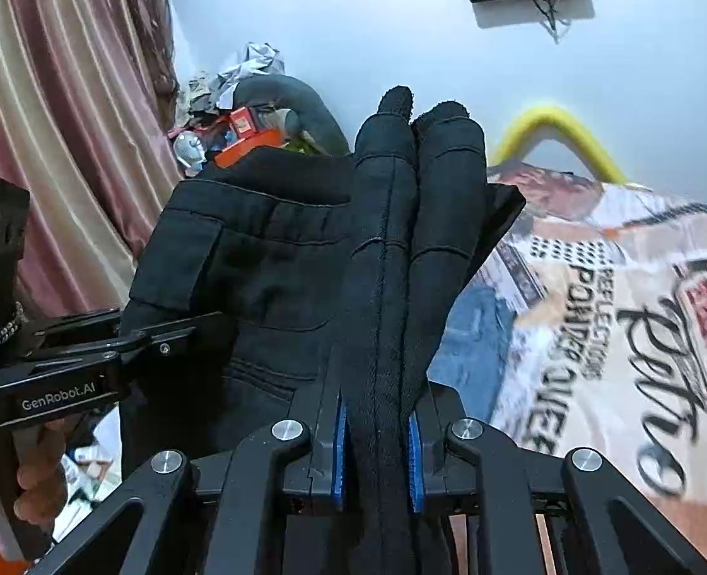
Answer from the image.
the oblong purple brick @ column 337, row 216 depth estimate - No oblong purple brick in view.
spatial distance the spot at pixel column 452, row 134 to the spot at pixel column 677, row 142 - 145.6 centimeters.
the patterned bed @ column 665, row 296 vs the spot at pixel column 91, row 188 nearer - The patterned bed @ column 665, row 296.
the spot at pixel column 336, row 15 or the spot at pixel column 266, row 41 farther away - The spot at pixel column 266, row 41.
